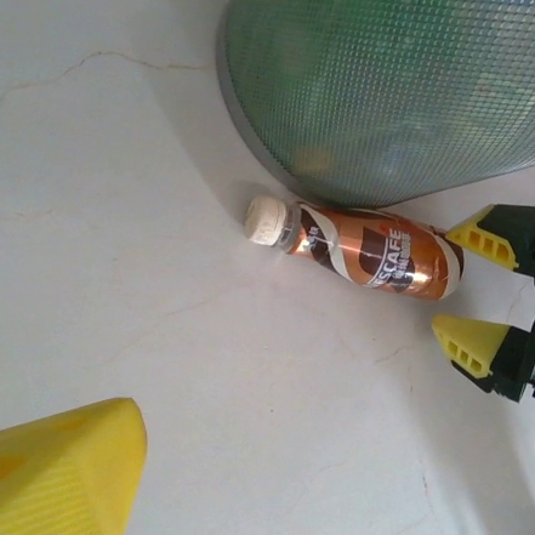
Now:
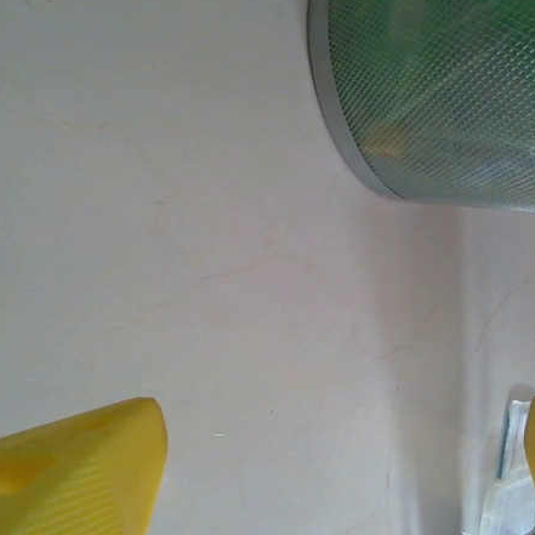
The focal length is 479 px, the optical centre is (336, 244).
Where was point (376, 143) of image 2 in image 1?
[303, 165]
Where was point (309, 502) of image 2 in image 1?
[336, 512]
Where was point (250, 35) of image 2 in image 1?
[169, 108]
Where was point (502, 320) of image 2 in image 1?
[528, 304]
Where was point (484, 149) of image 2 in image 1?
[377, 140]
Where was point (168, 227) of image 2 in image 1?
[126, 278]
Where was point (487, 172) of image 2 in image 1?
[392, 160]
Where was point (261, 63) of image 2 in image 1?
[185, 128]
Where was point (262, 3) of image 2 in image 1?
[174, 80]
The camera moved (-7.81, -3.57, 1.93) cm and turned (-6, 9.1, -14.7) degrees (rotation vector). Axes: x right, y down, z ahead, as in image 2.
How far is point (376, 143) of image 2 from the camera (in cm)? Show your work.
Same point in image 1: (303, 165)
Lens distortion: small
With the camera's turn undone = (303, 165) rotated by (6, -9.1, 14.7) degrees = (253, 94)
Parallax in x = 253 - 376 = -123 px
Pixels from centre = 253 - 336 = -83 px
Depth = (focal length × move right - pixels from centre × move ahead) / parallax = (479 × (-7.81) - (-83) × 1.93) / (-123) = (-3740.99 - (-160.19)) / (-123) = -3580.8 / (-123) = 29.1 cm
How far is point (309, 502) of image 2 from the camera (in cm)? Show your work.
Same point in image 1: (336, 512)
Lens distortion: small
With the camera's turn undone = (336, 512) rotated by (6, -9.1, 14.7) degrees = (202, 437)
Parallax in x = 202 - 309 = -107 px
Pixels from centre = 202 - 336 = -134 px
Depth = (focal length × move right - pixels from centre × move ahead) / parallax = (479 × (-7.81) - (-134) × 1.93) / (-107) = (-3740.99 - (-258.62)) / (-107) = -3482.37 / (-107) = 32.5 cm
